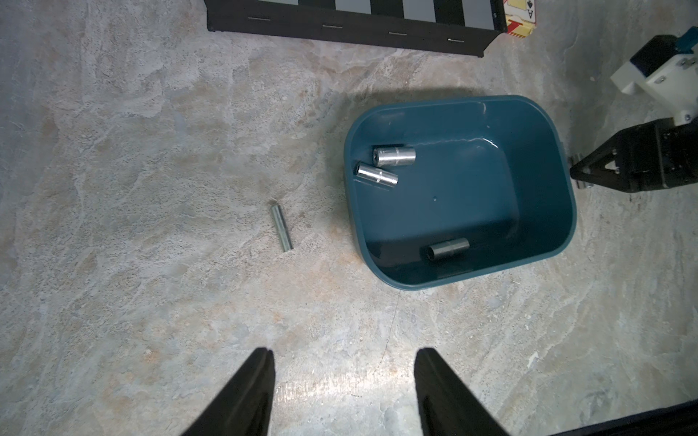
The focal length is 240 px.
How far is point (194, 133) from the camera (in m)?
0.258
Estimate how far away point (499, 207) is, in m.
0.314
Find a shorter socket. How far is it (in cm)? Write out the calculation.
Location: (442, 250)
Edge pixels: (427, 254), (469, 243)
Span in the image = √((469 − 427)² + (254 − 243)²) = 43 px
Actual span ≈ 5.3 cm
Distance = focal length × actual span / span in the image = 240 × 5.3 / 43 = 29.6 cm
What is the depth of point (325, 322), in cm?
26.0
